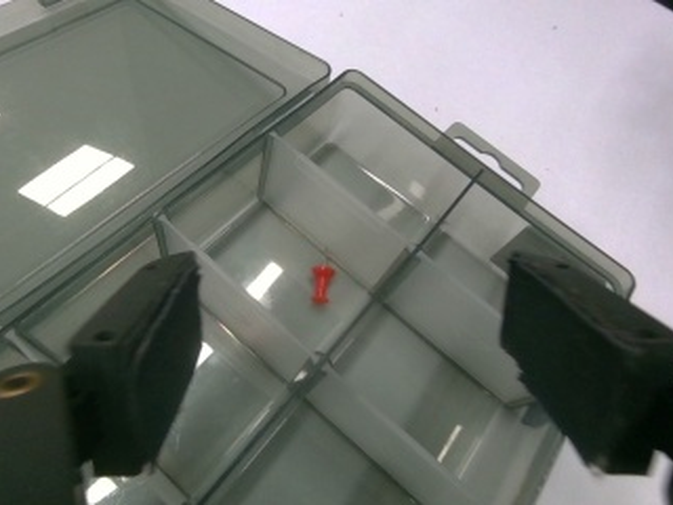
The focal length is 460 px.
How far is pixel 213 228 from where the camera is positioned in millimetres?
176

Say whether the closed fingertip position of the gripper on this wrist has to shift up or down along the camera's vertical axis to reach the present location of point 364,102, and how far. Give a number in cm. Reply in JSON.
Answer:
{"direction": "up", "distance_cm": 6.6}

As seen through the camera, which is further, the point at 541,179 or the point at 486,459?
the point at 541,179

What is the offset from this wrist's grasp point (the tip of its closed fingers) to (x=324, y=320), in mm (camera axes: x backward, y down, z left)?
(-57, 18, 7)

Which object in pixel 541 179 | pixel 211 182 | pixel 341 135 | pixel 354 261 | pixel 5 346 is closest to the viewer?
pixel 5 346

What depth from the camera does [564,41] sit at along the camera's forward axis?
29.2 cm

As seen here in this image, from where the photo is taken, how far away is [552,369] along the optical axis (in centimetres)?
8.4

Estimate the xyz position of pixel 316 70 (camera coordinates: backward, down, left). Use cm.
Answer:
(-22.8, -9.1, 1.0)

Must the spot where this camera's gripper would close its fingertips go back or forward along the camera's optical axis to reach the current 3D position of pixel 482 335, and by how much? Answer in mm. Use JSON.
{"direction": "forward", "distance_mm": 40}

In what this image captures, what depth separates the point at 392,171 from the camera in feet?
0.653

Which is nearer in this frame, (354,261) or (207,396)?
(207,396)

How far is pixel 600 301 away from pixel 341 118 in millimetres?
139

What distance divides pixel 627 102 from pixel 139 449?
1.036 feet

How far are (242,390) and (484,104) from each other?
0.632 feet

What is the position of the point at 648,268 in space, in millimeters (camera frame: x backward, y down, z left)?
(-223, 7, -146)

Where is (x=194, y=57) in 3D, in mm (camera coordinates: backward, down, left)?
(-213, -93, 68)

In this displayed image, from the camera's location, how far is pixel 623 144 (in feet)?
0.854

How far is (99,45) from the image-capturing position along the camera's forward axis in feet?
0.659

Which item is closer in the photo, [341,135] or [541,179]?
[341,135]

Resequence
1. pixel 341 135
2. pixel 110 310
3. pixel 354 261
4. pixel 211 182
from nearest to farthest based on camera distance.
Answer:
pixel 110 310 < pixel 211 182 < pixel 354 261 < pixel 341 135

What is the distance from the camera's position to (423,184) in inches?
7.54

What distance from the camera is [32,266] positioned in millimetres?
150

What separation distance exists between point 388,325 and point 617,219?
0.138m

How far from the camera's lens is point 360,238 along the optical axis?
6.32 inches

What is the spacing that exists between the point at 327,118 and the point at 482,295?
0.100m

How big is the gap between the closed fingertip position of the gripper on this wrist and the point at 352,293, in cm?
6.5

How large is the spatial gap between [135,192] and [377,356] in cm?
11.2
